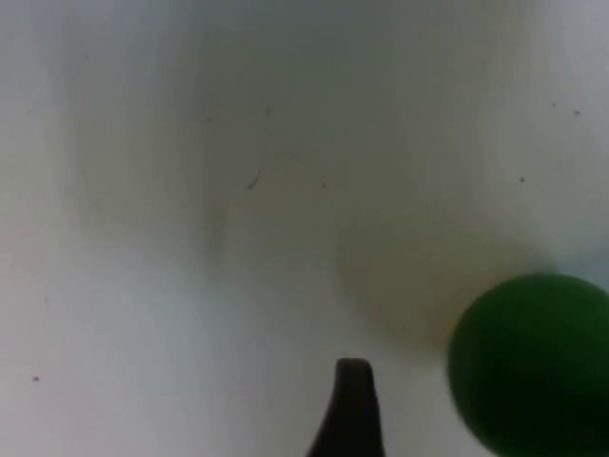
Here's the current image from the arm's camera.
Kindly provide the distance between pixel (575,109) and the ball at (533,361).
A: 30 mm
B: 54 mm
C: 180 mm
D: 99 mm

B

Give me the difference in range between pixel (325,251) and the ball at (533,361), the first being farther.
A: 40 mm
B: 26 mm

B

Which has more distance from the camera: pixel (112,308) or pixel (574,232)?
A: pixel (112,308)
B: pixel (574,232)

A

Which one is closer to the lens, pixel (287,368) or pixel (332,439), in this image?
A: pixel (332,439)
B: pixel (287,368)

A

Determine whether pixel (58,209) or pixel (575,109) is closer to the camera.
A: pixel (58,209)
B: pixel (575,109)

B

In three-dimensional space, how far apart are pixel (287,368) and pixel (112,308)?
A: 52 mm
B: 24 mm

A

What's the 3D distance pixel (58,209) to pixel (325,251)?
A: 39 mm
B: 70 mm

B

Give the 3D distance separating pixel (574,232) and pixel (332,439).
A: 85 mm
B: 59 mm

A

